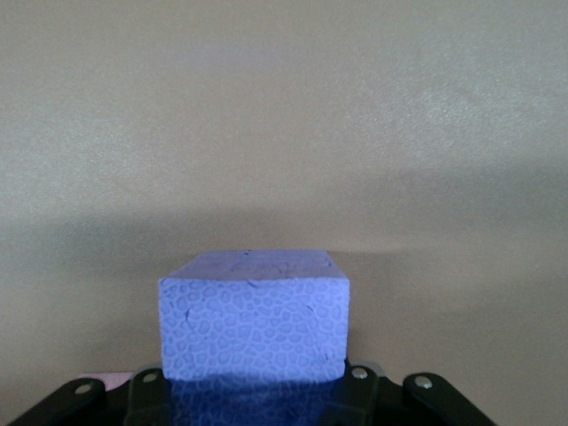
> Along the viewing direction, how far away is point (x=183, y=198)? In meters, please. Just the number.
0.166
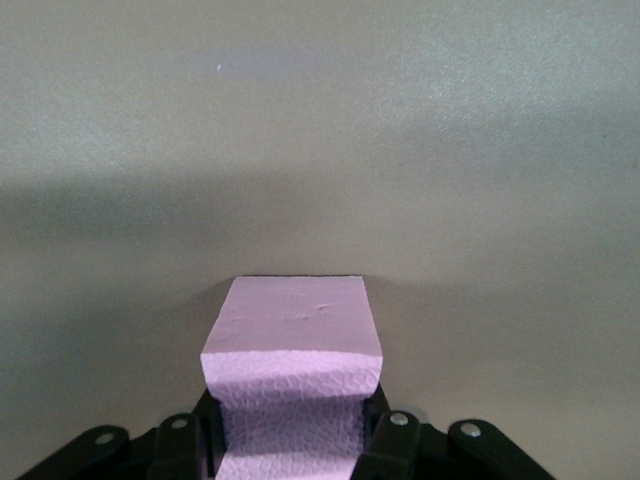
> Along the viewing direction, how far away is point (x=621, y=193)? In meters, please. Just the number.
0.173
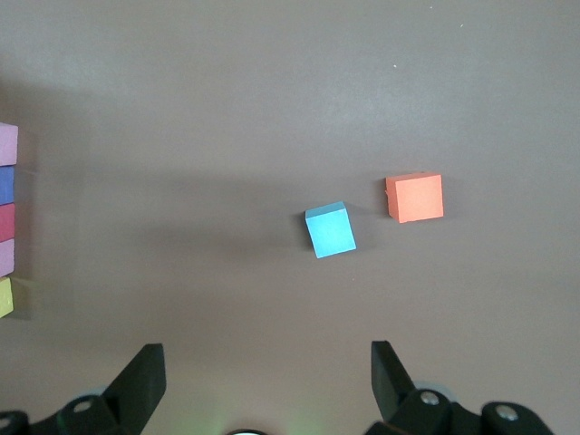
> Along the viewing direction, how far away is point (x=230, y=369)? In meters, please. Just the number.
0.612
